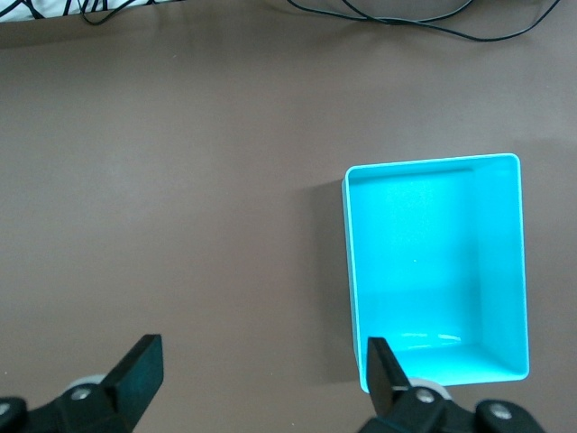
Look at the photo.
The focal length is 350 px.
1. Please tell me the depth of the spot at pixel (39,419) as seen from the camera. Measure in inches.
Depth: 4.0 in.
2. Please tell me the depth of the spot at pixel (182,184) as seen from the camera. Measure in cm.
Roughly 57.5 cm from the viewpoint.
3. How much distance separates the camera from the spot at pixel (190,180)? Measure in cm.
That's 57.4 cm.
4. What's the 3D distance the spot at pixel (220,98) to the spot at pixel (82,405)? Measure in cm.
roughly 53.4 cm
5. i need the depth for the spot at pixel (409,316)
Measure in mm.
582 mm.
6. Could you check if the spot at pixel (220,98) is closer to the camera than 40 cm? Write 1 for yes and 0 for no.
0
